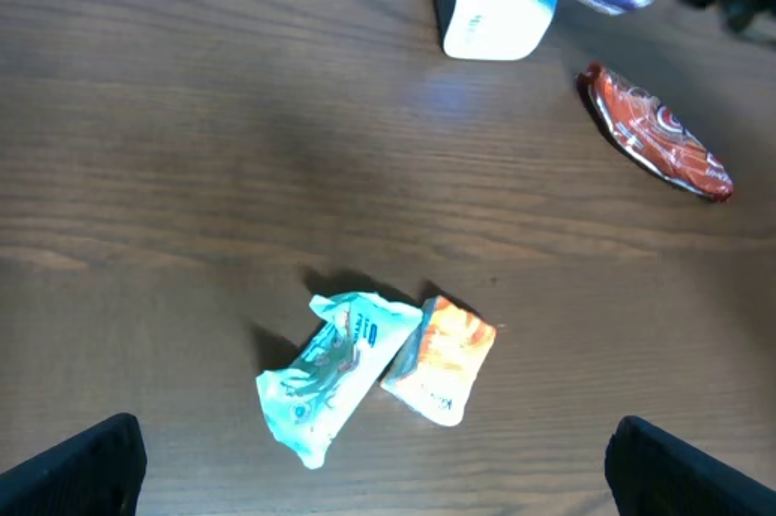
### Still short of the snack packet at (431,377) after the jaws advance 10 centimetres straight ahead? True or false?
True.

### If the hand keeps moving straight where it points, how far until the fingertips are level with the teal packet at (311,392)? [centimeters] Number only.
16.2

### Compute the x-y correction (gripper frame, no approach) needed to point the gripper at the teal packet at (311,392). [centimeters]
3.7 to the left and 12.4 down

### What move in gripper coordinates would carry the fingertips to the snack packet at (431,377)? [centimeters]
3.8 to the right, 12.9 down and 18.3 forward

